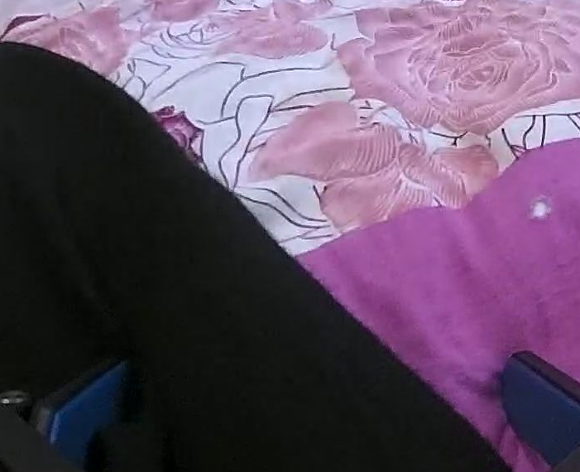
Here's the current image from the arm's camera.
range to the point at (443, 25)	27 cm
the point at (312, 228) range from camera	18 cm
est. distance the point at (443, 25) to the point at (553, 31)	5 cm
